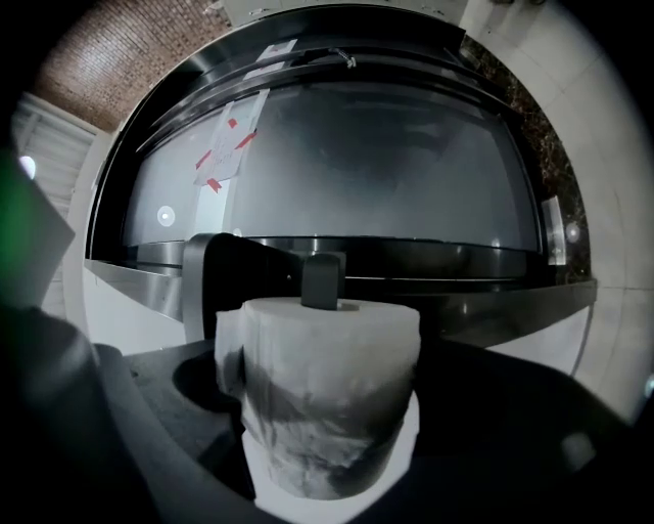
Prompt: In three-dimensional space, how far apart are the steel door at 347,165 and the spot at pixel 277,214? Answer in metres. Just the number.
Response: 0.236

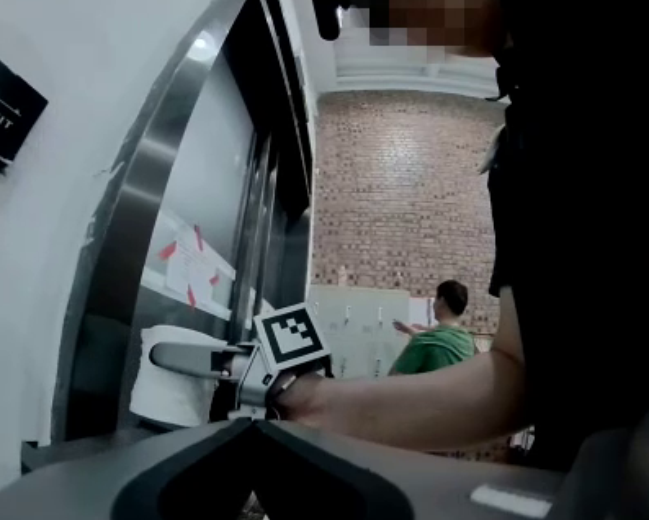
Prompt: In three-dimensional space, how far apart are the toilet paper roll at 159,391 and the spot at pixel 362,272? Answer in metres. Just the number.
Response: 2.540

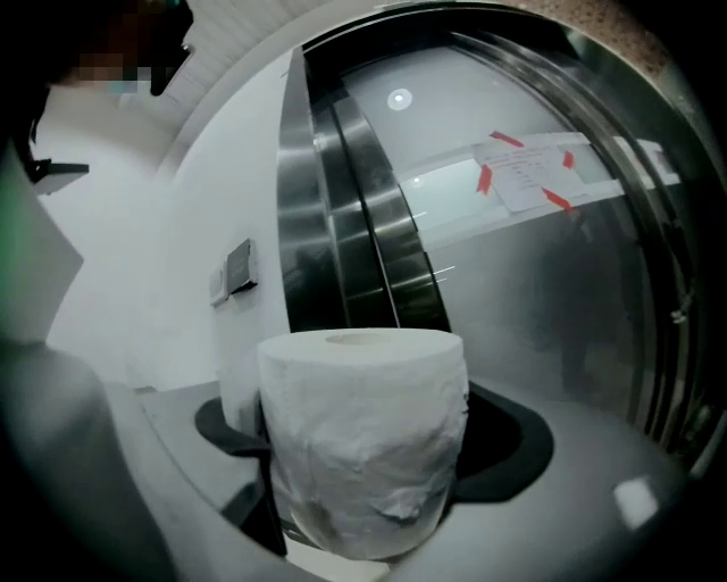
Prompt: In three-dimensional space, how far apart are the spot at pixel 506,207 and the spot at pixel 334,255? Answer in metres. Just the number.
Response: 0.397

